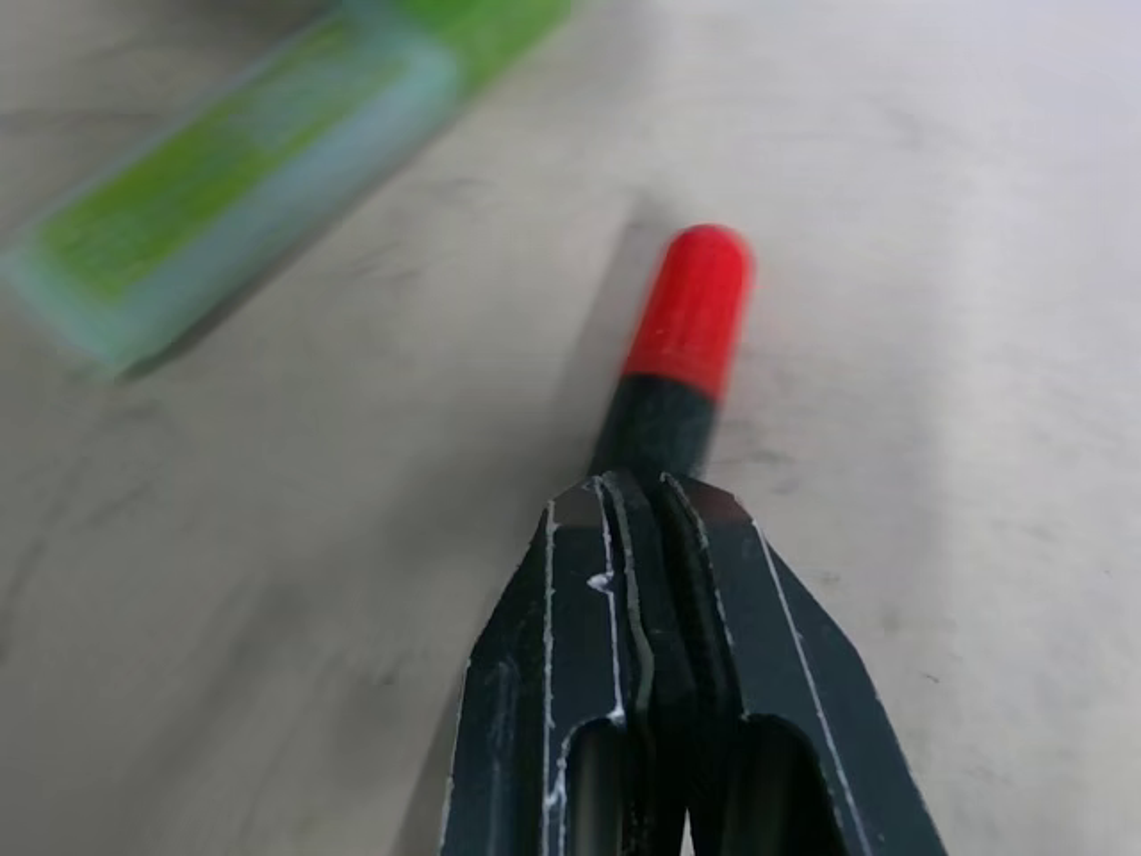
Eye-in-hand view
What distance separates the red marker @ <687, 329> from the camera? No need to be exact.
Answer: 4 inches
